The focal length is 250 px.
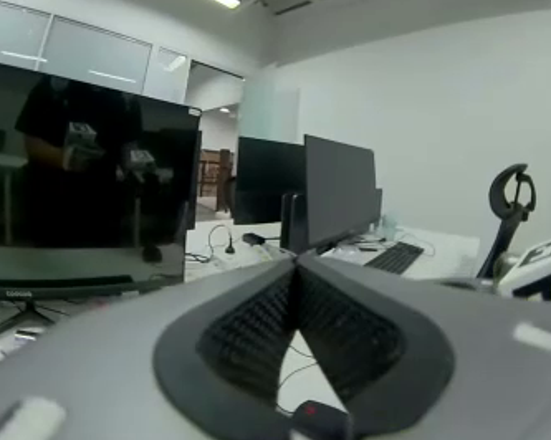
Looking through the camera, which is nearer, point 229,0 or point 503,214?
point 503,214

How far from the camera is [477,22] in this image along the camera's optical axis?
1335 millimetres

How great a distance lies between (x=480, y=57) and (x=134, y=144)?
2.540m

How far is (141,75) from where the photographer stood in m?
2.248

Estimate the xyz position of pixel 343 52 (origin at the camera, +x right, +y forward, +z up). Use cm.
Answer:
(77.9, 229.4, 184.6)

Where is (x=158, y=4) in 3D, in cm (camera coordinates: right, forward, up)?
(-144.8, 202.0, 239.5)

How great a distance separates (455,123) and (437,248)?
53.65 inches

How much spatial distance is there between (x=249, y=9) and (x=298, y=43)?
0.999 metres

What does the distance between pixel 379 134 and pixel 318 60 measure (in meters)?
1.248

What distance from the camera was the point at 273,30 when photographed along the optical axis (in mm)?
3115

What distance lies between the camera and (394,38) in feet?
6.175

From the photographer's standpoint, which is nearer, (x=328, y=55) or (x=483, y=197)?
(x=483, y=197)

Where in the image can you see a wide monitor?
[25, 182]

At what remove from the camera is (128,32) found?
1.963m

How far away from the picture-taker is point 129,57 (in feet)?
6.872

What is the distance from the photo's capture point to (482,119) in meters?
1.571

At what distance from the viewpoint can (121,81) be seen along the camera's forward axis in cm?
214.4
